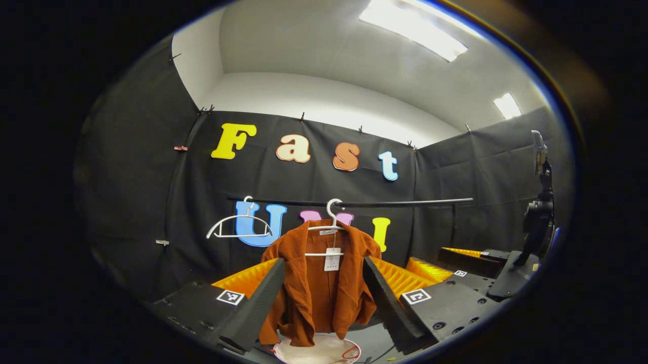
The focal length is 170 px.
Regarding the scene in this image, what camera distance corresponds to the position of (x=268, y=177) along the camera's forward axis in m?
0.979

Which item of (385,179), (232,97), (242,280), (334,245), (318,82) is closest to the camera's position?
(242,280)

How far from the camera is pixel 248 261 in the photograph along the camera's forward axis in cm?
80.5

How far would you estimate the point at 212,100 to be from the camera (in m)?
1.446

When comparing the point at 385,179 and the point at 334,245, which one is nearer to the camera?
the point at 334,245

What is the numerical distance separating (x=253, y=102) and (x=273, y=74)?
0.737m

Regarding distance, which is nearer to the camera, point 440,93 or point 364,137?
point 364,137

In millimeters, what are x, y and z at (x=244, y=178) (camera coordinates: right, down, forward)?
(-501, -45, 938)

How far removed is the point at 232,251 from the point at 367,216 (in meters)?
0.921

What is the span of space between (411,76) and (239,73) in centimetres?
252.0

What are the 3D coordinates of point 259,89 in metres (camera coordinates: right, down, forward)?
(-0.826, -1.397, 1.631)

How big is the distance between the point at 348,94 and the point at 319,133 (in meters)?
1.274

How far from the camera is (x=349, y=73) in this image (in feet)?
5.878

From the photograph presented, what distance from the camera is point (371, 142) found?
4.122 feet

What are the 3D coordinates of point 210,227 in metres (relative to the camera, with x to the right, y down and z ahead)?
(-0.708, 0.304, 0.801)

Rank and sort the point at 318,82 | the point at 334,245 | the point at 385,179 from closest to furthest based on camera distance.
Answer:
the point at 334,245, the point at 385,179, the point at 318,82

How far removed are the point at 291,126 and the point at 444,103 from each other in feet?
8.259

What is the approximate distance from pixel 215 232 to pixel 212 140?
0.733m

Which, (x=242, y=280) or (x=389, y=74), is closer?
(x=242, y=280)

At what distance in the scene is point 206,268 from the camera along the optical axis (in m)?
0.714

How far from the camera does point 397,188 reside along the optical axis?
1.173m

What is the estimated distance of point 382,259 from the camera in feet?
3.329

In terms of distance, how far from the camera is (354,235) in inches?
18.22
